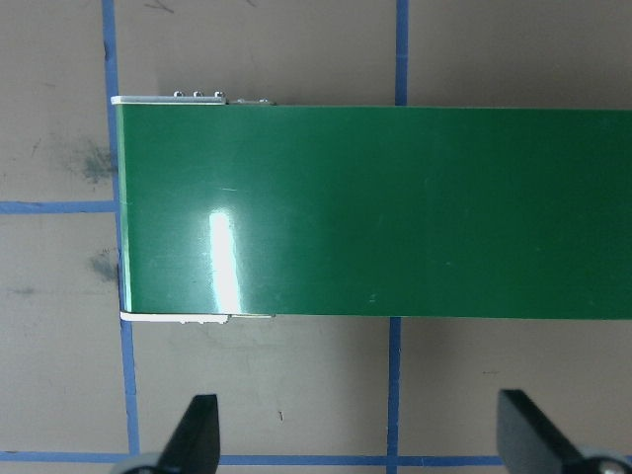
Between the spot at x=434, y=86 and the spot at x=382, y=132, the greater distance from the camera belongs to the spot at x=434, y=86.
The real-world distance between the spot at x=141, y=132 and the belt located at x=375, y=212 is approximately 17.4cm.
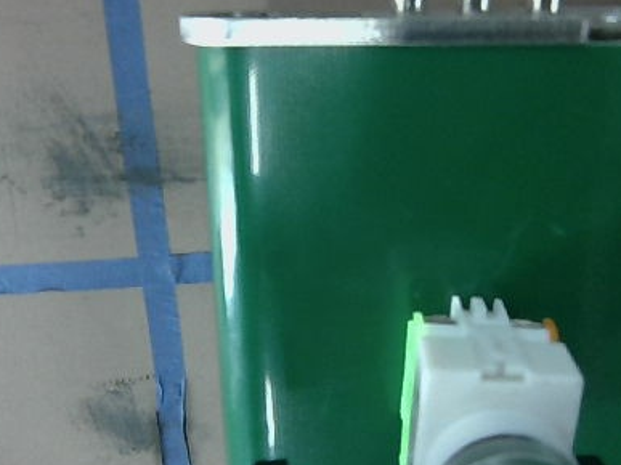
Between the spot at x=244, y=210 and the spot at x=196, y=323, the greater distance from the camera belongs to the spot at x=196, y=323.
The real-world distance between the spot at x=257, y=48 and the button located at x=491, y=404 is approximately 8.4cm.
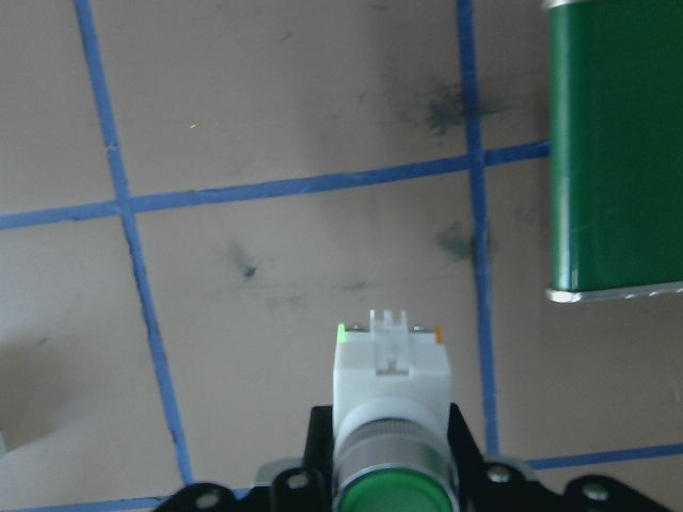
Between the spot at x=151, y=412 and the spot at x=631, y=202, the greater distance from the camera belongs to the spot at x=151, y=412.
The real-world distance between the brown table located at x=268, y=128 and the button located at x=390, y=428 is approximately 25.5cm.
